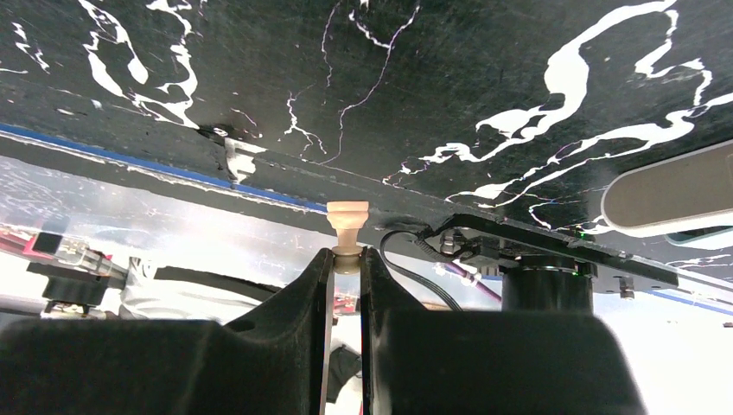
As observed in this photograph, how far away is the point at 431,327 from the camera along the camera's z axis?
3.3 centimetres

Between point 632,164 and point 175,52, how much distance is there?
0.179 m

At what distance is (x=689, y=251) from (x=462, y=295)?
0.214 meters

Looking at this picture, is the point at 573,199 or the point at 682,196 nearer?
the point at 682,196

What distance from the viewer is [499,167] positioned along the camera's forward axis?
169mm

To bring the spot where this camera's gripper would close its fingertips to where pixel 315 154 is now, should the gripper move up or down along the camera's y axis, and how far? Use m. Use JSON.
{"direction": "up", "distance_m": 0.046}

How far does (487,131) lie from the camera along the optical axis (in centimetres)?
14.4

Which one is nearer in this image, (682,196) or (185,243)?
(682,196)

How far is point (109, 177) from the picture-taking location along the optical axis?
10.12 inches

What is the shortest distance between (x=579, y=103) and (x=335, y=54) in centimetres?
8.1

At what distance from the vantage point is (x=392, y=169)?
0.187m

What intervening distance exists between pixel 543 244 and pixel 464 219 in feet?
0.199

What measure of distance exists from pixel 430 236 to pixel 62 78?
222 mm

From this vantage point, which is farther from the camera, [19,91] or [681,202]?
[19,91]

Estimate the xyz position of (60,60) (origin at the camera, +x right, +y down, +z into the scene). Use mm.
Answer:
(-118, -58, 142)

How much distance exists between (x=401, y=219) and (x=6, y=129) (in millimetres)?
236

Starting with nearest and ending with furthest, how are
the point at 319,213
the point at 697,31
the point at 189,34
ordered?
the point at 697,31, the point at 189,34, the point at 319,213

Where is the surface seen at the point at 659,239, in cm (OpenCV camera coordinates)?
(17.4, 1.7, 22.2)

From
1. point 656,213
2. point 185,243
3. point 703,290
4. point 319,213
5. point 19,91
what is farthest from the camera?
point 185,243

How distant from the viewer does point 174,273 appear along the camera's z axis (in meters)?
0.833

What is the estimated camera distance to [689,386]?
430 millimetres

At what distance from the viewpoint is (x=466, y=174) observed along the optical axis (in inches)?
7.06

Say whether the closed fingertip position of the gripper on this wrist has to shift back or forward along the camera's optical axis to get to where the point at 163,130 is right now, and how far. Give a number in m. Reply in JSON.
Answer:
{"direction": "forward", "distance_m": 0.034}

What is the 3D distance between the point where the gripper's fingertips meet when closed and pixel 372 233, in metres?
0.142

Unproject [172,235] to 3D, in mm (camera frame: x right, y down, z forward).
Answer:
(-219, 27, 418)

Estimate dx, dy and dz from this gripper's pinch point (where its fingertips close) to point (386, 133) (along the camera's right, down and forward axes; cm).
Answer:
(1.6, -5.0, 0.8)

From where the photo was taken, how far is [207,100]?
0.153 metres
